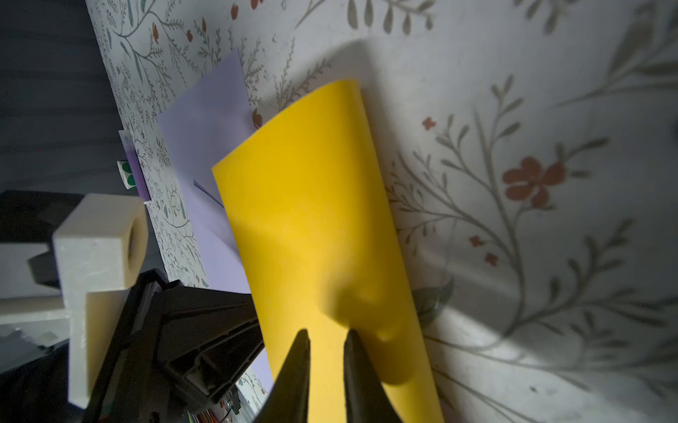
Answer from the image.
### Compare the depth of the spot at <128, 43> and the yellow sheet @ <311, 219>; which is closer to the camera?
the yellow sheet @ <311, 219>

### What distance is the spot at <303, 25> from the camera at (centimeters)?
10.4 cm

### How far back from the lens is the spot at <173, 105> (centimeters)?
24.3 cm

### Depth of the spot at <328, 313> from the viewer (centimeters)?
9.6 cm

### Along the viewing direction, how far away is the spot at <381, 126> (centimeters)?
9.2 cm

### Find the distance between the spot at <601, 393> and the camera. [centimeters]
6.8 cm

